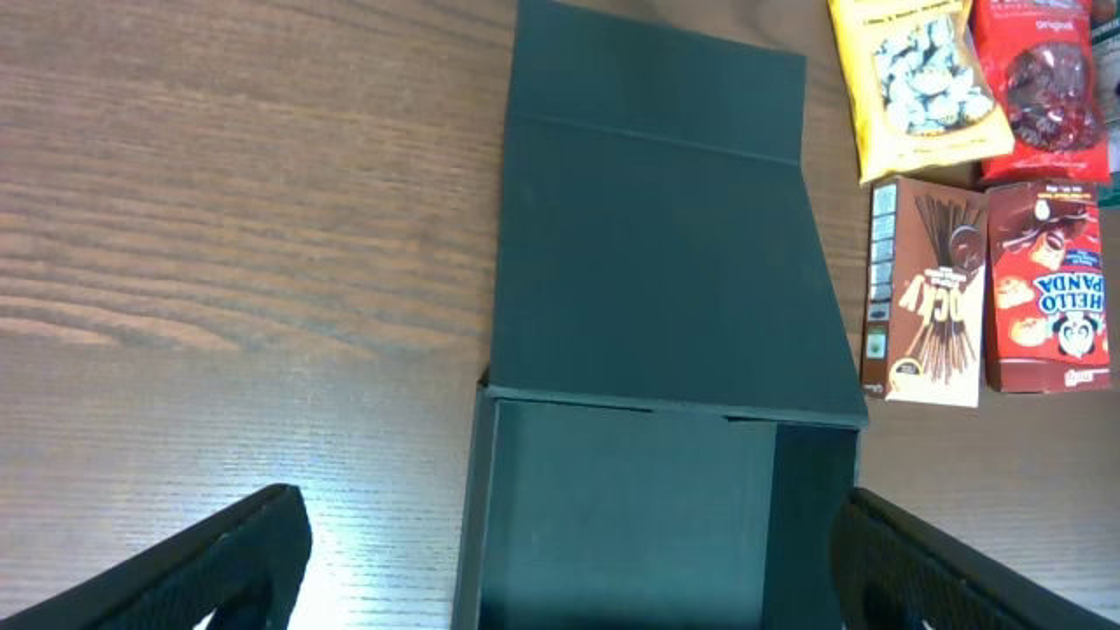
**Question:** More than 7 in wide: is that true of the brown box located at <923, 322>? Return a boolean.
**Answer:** False

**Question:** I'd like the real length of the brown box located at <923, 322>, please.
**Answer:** My estimate is 5.8 in.

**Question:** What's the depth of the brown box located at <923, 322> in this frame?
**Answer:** I'd say 14.6 in.

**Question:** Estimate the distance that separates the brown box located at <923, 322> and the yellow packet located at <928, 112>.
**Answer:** Somewhere around 5.6 in.

